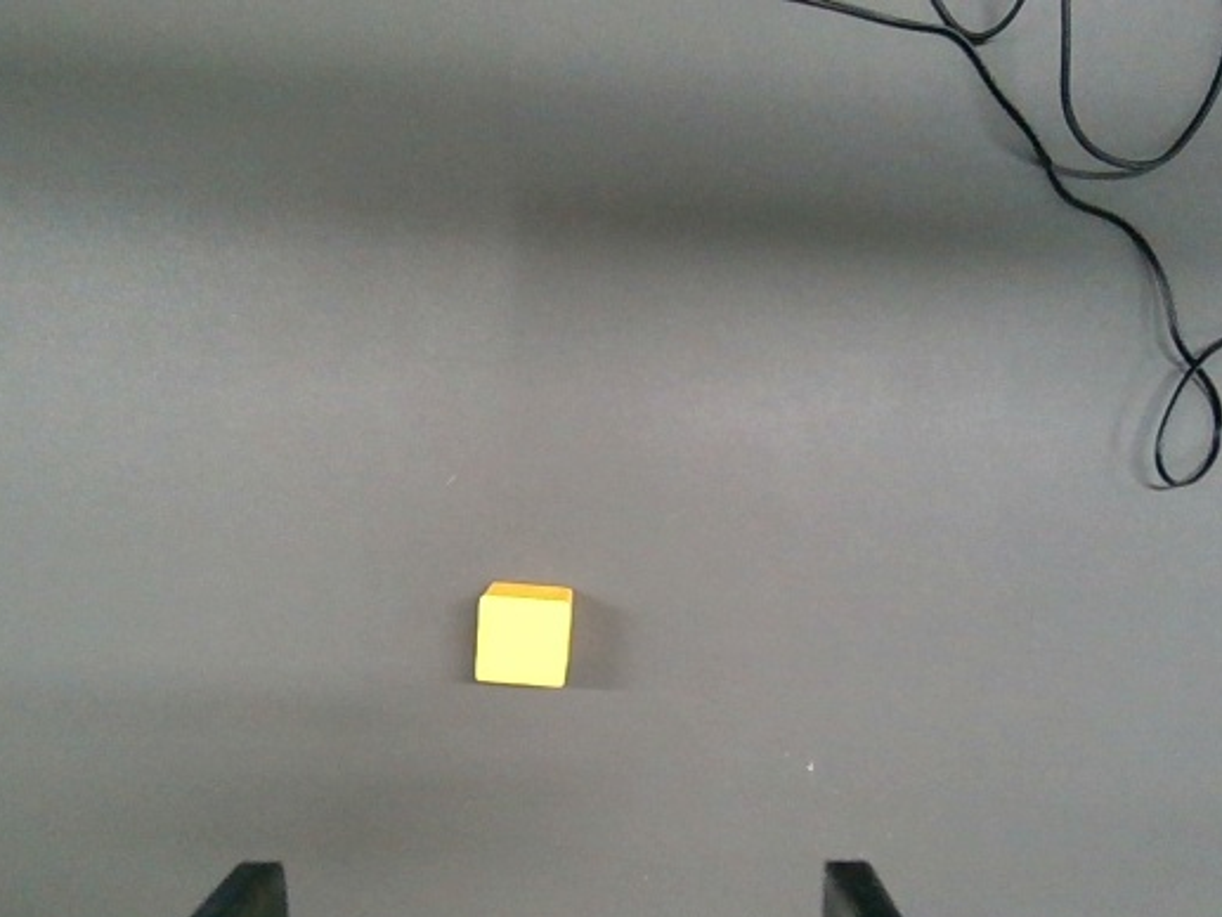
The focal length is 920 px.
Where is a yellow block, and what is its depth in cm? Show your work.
Location: (525, 615)
Edges: (479, 630), (568, 637)
Size in pixels = √((568 − 479)² + (637 − 630)²) = 89 px
True size ≈ 5.1 cm
Distance = focal length × true size ÷ size in pixels = 920 × 5.1 ÷ 89 = 52.7 cm
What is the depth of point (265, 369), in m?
0.549
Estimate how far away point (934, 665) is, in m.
0.571
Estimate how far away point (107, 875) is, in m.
0.591
